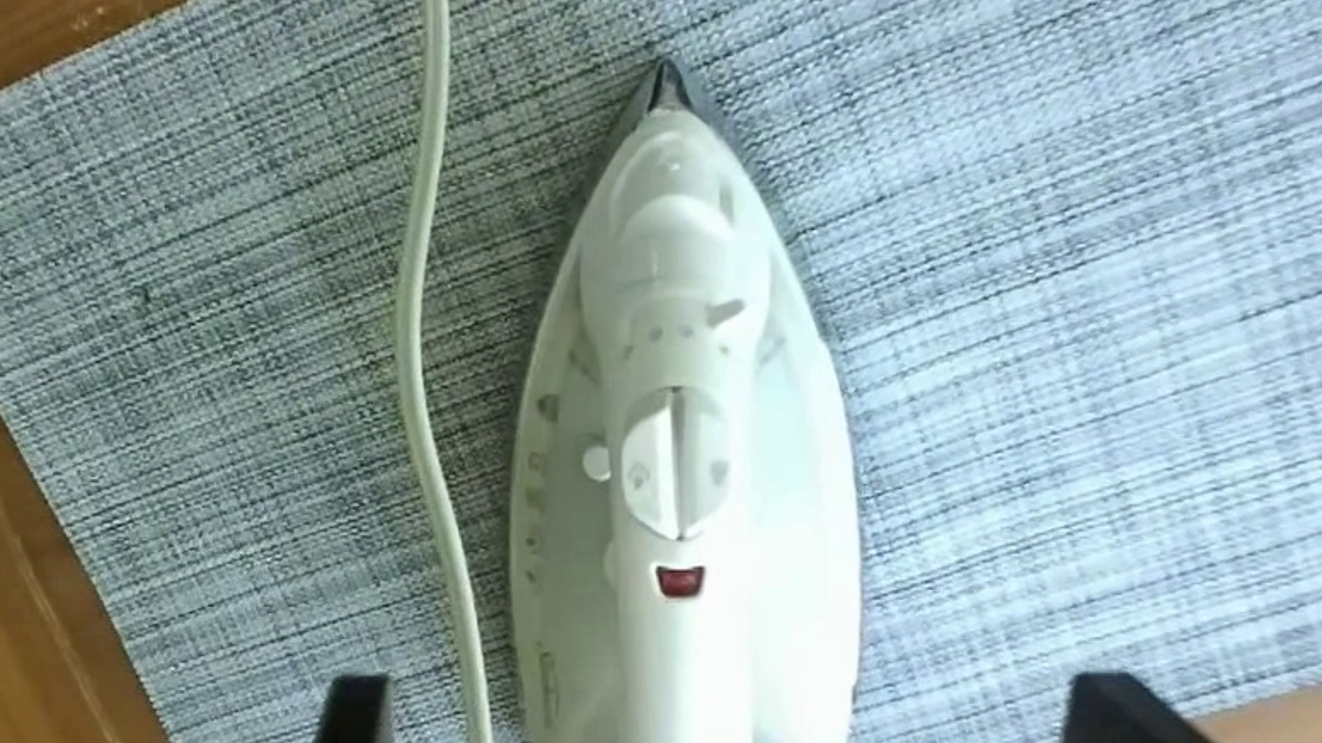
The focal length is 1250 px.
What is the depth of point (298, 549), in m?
0.45
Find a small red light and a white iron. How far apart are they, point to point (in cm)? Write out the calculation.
Small red light: at (673, 580), depth ≈ 30.4 cm
White iron: at (682, 460), depth ≈ 29.2 cm
Gap in the image plane ≈ 2.8 cm
Depth gap = 30.4 - 29.2 = 1.2 cm
Straight-line distance = √(gap in the image plane² + depth gap²) = √(2.8² + 1.2²) = 3.0 cm
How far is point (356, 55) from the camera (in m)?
0.39
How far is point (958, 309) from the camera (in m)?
0.40
